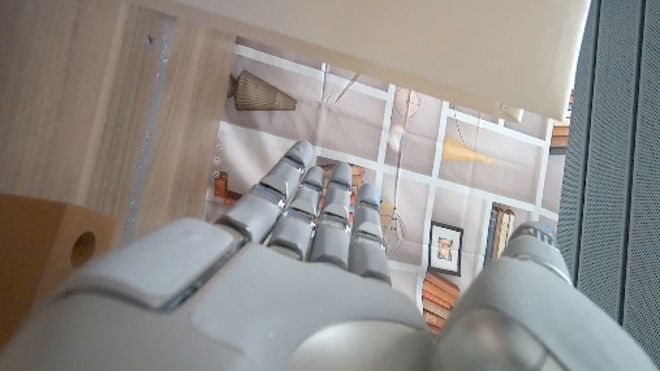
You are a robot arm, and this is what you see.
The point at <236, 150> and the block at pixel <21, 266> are 0.45 metres apart.
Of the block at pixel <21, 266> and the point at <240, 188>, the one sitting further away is the point at <240, 188>.
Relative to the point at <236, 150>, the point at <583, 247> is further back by 0.66 metres.
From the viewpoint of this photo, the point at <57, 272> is 0.17 metres away.
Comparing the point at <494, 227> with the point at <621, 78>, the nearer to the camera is the point at <494, 227>.
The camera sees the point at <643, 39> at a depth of 1.17 metres.
